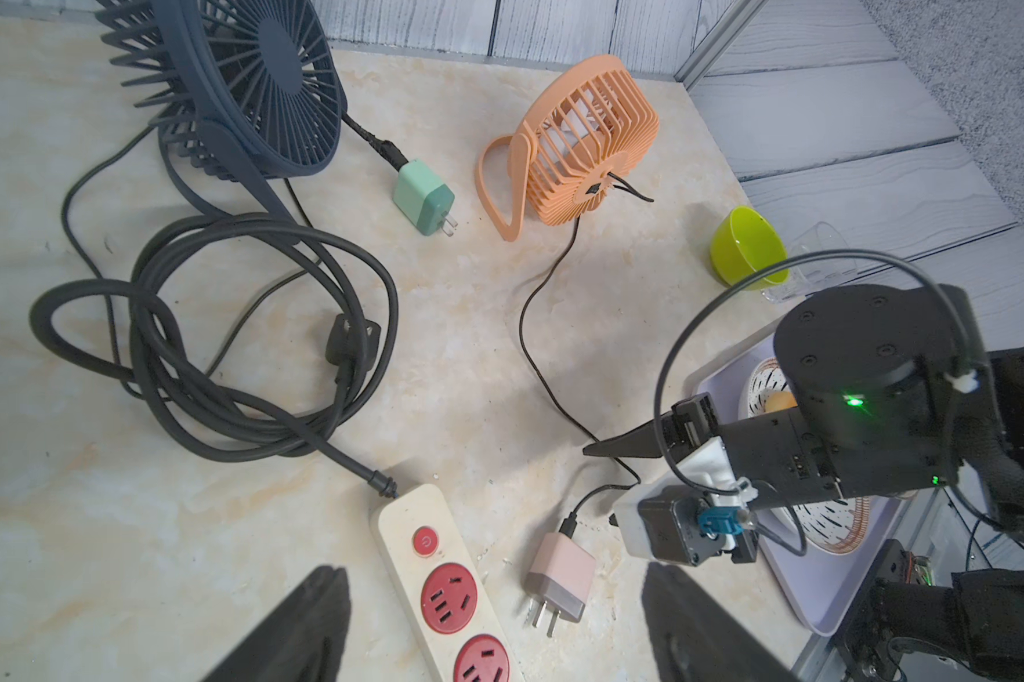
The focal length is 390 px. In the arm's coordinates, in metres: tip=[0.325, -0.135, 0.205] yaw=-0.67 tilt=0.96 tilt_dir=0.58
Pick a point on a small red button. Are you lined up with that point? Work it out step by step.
Small red button: at (423, 535)
Going straight down, the gripper lands at: (365, 552)
Error right in the picture ≈ 0.031 m
Error up in the picture ≈ 0.009 m
Picture right, in the arm's axes = (cos(yaw), sin(yaw)) = (cos(-0.67), sin(-0.67)) = (0.784, -0.621)
Picture up, in the arm's axes = (-sin(yaw), cos(yaw)) = (0.621, 0.784)
Move = error right · picture right + error up · picture up = 0.031 · (0.784, -0.621) + 0.009 · (0.621, 0.784) = (0.030, -0.012) m
Target = tip + move = (0.325, -0.135) + (0.030, -0.012) = (0.355, -0.147) m
Distance to move = √(0.030² + (-0.012)²) = 0.032 m
Lined up (within 0.02 m)? 0.032 ≥ 0.02, so no
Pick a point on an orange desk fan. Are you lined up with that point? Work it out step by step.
Orange desk fan: at (582, 139)
Going straight down, the gripper lands at: (365, 552)
Error right in the picture ≈ 0.125 m
Error up in the picture ≈ 0.288 m
Picture right, in the arm's axes = (cos(yaw), sin(yaw)) = (cos(-0.67), sin(-0.67)) = (0.784, -0.621)
Picture up, in the arm's axes = (-sin(yaw), cos(yaw)) = (0.621, 0.784)
Move = error right · picture right + error up · picture up = 0.125 · (0.784, -0.621) + 0.288 · (0.621, 0.784) = (0.277, 0.148) m
Target = tip + move = (0.325, -0.135) + (0.277, 0.148) = (0.602, 0.013) m
Distance to move = √(0.277² + 0.148²) = 0.314 m
Lined up (within 0.02 m)? 0.314 ≥ 0.02, so no
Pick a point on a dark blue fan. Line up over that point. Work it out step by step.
Dark blue fan: at (234, 47)
Going straight down, the gripper lands at: (365, 552)
Error right in the picture ≈ -0.116 m
Error up in the picture ≈ 0.244 m
Picture right, in the arm's axes = (cos(yaw), sin(yaw)) = (cos(-0.67), sin(-0.67)) = (0.784, -0.621)
Picture up, in the arm's axes = (-sin(yaw), cos(yaw)) = (0.621, 0.784)
Move = error right · picture right + error up · picture up = -0.116 · (0.784, -0.621) + 0.244 · (0.621, 0.784) = (0.061, 0.263) m
Target = tip + move = (0.325, -0.135) + (0.061, 0.263) = (0.386, 0.128) m
Distance to move = √(0.061² + 0.263²) = 0.270 m
Already lined up (within 0.02 m)? 0.270 ≥ 0.02, so no
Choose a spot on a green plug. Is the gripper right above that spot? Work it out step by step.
Green plug: at (423, 197)
Going straight down, the gripper lands at: (365, 552)
Error right in the picture ≈ 0.012 m
Error up in the picture ≈ 0.247 m
Picture right, in the arm's axes = (cos(yaw), sin(yaw)) = (cos(-0.67), sin(-0.67)) = (0.784, -0.621)
Picture up, in the arm's axes = (-sin(yaw), cos(yaw)) = (0.621, 0.784)
Move = error right · picture right + error up · picture up = 0.012 · (0.784, -0.621) + 0.247 · (0.621, 0.784) = (0.163, 0.186) m
Target = tip + move = (0.325, -0.135) + (0.163, 0.186) = (0.488, 0.051) m
Distance to move = √(0.163² + 0.186²) = 0.247 m
Lined up (within 0.02 m)? 0.247 ≥ 0.02, so no
